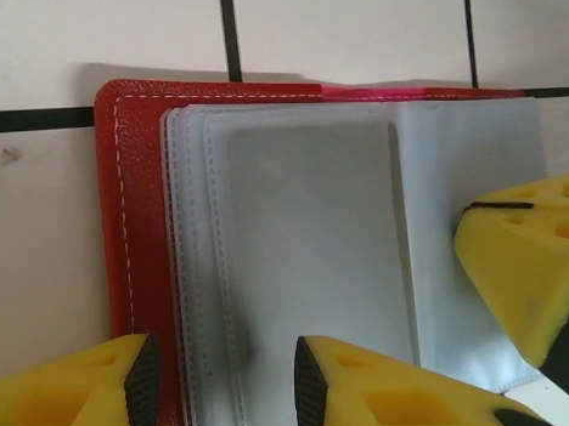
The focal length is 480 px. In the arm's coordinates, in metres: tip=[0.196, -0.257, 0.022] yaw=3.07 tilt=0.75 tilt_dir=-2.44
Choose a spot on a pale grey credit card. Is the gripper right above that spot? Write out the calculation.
Pale grey credit card: pixel (308, 240)
Where the gripper would land: (214, 350)
Offset right in the image ≈ 0.025 m
Offset up in the image ≈ 0.022 m
Image right, in the arm's axes = (cos(yaw), sin(yaw)) = (cos(3.07), sin(3.07)) = (-0.997, 0.072)
Image up, in the arm's axes = (-sin(yaw), cos(yaw)) = (-0.072, -0.997)
Move = offset right · image right + offset up · image up = 0.025 · (-0.997, 0.072) + 0.022 · (-0.072, -0.997) = (-0.027, -0.020) m
Target = tip + move = (0.196, -0.257) + (-0.027, -0.020) = (0.169, -0.277) m
Length of the move = √((-0.027)² + (-0.020)²) = 0.034 m
Lined up (within 0.02 m)? 0.034 ≥ 0.02, so no
